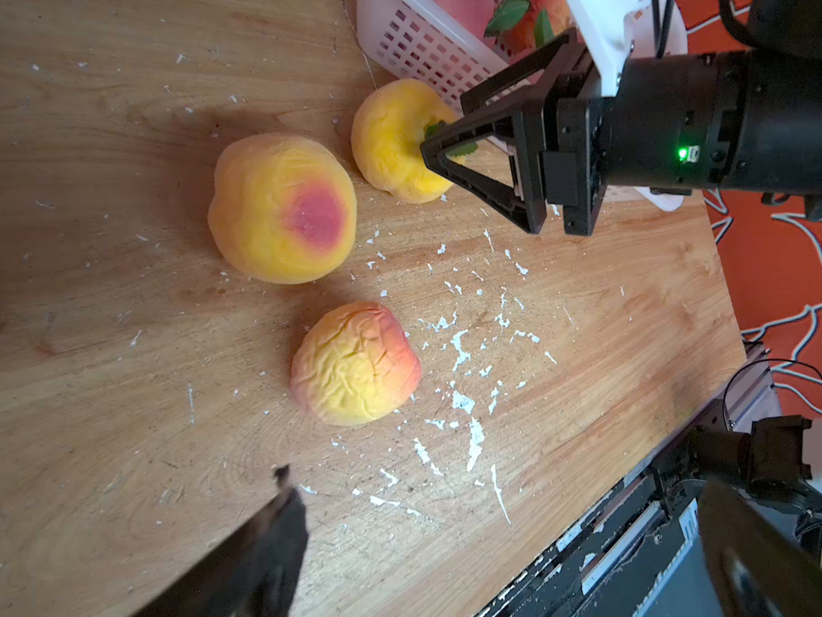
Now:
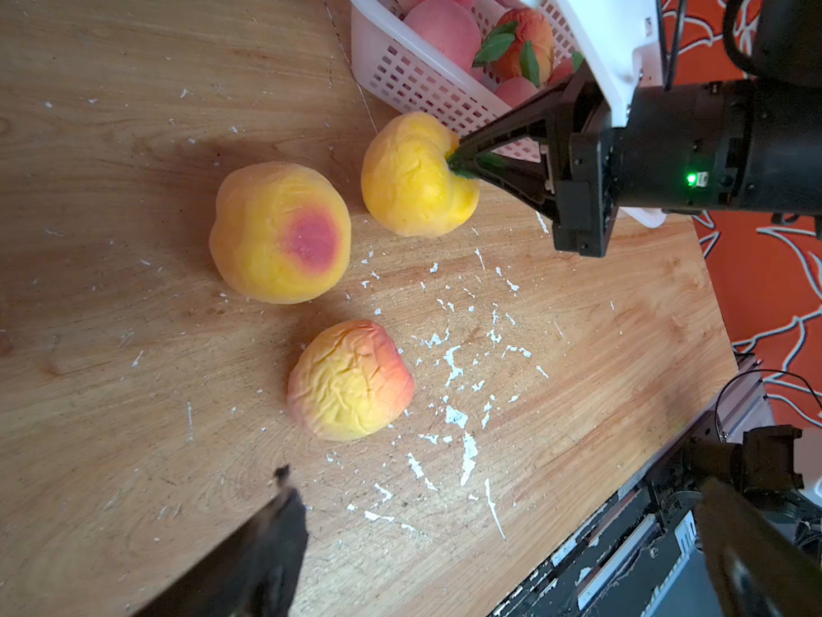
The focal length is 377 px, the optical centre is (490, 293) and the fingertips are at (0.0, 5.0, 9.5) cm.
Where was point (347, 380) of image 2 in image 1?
[353, 364]
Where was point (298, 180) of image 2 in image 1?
[300, 153]
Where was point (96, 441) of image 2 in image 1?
[94, 423]
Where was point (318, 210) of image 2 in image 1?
[322, 186]
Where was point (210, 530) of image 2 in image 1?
[213, 514]
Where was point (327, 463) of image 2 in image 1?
[332, 447]
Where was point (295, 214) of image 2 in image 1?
[297, 190]
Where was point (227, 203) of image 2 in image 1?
[226, 176]
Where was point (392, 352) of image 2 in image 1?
[399, 336]
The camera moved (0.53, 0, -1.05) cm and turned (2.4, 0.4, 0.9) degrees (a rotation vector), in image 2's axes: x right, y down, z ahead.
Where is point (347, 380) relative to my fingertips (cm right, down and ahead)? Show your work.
Same point in image 1: (353, 364)
Lens distortion: small
Corrected for the turn = (353, 364) rotated by (-2.4, -0.4, -0.9) degrees = (350, 383)
Parallax in x = 350 - 347 = 3 px, too small to triangulate
Estimated depth ≈ 21.4 cm
Right of the camera ≈ -8.1 cm
Down from the camera ≈ 4.6 cm
From the fingertips = (right, down, depth) - fingertips = (-8.1, 4.6, 21.4) - (0.0, 5.0, 9.5) = (-8.1, -0.4, 11.9) cm
If I closed now, would that point be between the fingertips? no
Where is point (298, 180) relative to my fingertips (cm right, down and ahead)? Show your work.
Same point in image 1: (300, 153)
Lens distortion: small
Corrected for the turn = (300, 153) rotated by (-2.4, -0.4, -0.9) degrees = (297, 173)
Parallax in y = 173 - 180 = -7 px, too small to triangulate
Estimated depth ≈ 21.0 cm
Right of the camera ≈ -10.7 cm
Down from the camera ≈ -5.9 cm
From the fingertips = (right, down, depth) - fingertips = (-10.7, -5.9, 21.0) - (0.0, 5.0, 9.5) = (-10.7, -10.9, 11.5) cm
If I closed now, would that point be between the fingertips? no
